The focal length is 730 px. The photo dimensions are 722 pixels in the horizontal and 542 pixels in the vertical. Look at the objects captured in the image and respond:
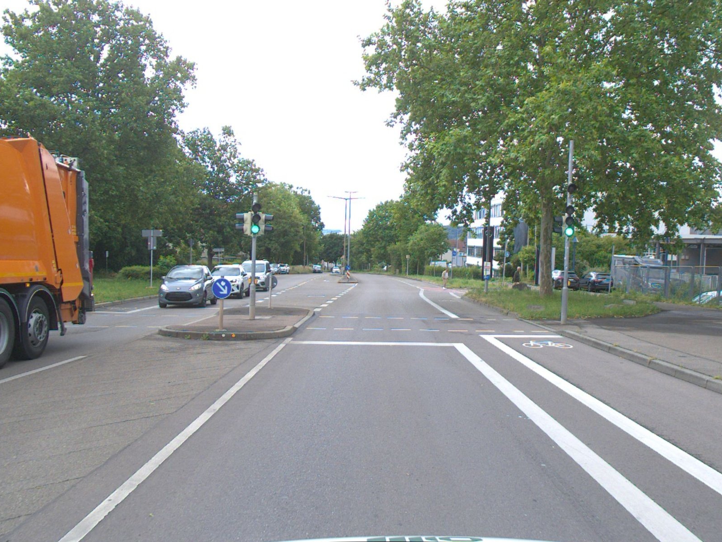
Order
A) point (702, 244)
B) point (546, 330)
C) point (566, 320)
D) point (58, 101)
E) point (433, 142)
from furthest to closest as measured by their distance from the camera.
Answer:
point (702, 244) > point (58, 101) > point (433, 142) > point (566, 320) > point (546, 330)

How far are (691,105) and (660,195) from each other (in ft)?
21.5

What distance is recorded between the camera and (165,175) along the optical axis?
43.5 meters

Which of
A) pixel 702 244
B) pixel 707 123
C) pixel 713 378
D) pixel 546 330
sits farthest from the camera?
pixel 702 244

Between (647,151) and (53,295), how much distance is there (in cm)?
2042

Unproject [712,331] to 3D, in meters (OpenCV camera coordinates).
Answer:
(8.37, 1.38, 17.05)

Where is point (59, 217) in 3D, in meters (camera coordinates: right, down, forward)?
(-5.14, -0.88, 12.63)

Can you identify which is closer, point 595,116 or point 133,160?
point 595,116

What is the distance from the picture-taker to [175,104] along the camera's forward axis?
41.1 metres

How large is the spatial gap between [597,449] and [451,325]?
12910 mm

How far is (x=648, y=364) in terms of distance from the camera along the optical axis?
37.8 feet

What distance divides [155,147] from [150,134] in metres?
2.01

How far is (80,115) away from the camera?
3753 cm

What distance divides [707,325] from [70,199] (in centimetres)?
1562

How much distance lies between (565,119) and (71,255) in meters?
15.2

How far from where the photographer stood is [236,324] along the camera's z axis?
18.0 meters

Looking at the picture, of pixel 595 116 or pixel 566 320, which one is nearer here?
pixel 566 320

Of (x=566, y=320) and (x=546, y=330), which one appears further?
(x=566, y=320)

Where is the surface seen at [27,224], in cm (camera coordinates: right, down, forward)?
(-520, -69, 1155)

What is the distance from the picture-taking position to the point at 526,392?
354 inches

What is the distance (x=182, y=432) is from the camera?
6.71 metres

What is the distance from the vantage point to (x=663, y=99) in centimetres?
2590

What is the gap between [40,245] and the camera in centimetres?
1206
